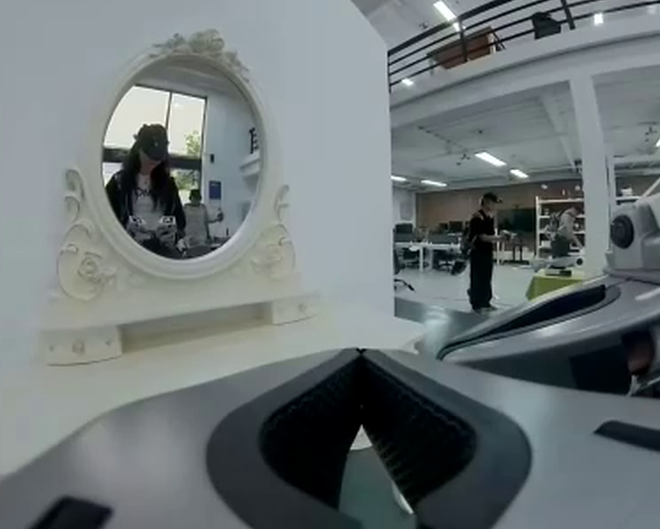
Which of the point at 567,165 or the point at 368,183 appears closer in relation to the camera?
the point at 368,183

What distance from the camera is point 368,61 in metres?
1.037

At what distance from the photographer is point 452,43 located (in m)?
2.482

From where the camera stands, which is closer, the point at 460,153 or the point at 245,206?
the point at 245,206

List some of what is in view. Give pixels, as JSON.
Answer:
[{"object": "oval mirror", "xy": [172, 176]}]

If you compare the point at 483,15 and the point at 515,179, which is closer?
the point at 483,15

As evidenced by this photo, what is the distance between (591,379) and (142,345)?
761 millimetres

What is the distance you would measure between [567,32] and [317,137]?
2.775m

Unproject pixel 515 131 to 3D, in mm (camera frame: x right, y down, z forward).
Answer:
(2856, -1978, 3166)

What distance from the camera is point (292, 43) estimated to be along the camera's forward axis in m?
0.765

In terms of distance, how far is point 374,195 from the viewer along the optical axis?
1.148m

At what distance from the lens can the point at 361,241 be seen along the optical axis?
1.118 meters

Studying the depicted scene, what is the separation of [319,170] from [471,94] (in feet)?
8.902

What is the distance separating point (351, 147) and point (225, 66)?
568 mm

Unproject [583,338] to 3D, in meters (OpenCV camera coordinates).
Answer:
(0.078, 0.027, 0.063)

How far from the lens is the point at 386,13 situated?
3.487m

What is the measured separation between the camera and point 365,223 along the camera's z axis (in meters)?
1.123

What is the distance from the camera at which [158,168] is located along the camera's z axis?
2.073ft
